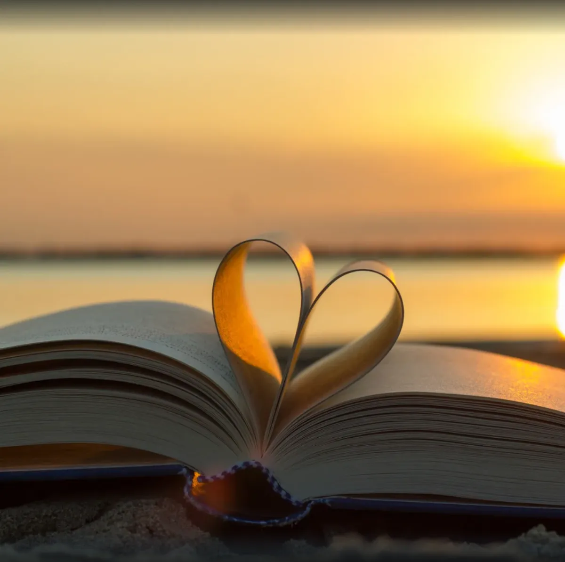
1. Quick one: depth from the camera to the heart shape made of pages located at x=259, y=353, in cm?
The heart shape made of pages located at x=259, y=353 sits about 29.3 centimetres away.
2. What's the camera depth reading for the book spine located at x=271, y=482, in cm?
It's 26.0 centimetres away.
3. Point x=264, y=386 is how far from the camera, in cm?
Roughly 27.5 centimetres.
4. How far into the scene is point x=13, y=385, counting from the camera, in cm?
27.3 centimetres or so.
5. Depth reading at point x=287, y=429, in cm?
I'd say 26.1 centimetres.
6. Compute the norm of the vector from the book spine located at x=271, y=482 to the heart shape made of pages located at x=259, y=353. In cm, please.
4.8 centimetres or so.
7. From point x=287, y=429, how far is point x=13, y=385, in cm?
The distance is about 8.6 centimetres.
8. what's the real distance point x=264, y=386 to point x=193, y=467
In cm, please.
I'd say 3.3 centimetres.
